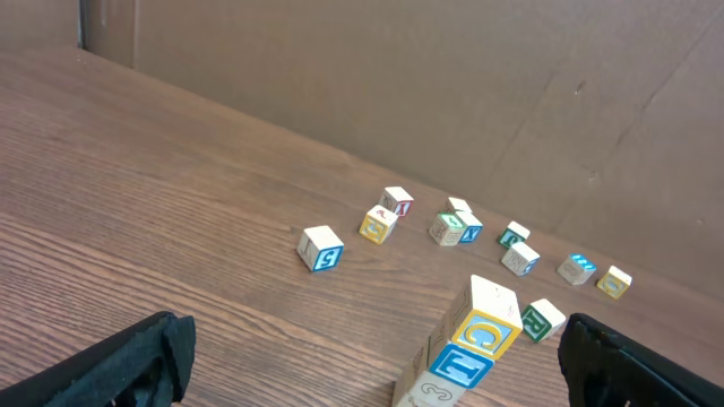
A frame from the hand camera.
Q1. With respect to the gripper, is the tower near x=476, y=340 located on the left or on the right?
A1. right

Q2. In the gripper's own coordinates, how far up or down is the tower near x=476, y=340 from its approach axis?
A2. 8.8cm down

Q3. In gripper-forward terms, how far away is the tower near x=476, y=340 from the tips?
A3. about 8.1cm

